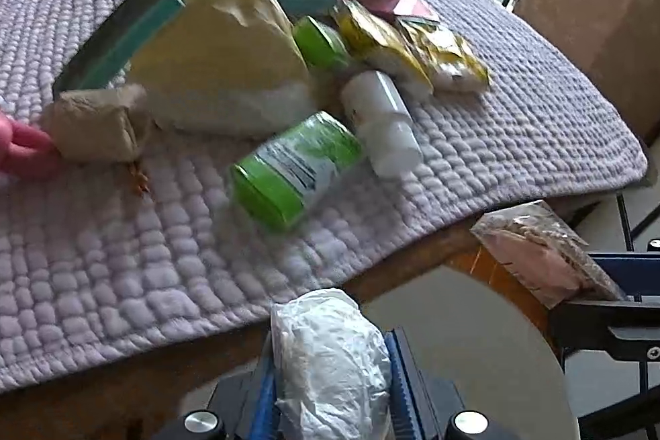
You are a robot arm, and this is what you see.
### Treating the image as a 2D array with row 0 at the bottom, is the green bottle @ (297,168) in a lower-numbered row than the crumpled white wrapper?
No.

### A rangefinder aimed at the crumpled white wrapper accidentally measured the green bottle @ (297,168) instead. Is the resulting reading for the crumpled white wrapper too high or too low?
Too high.

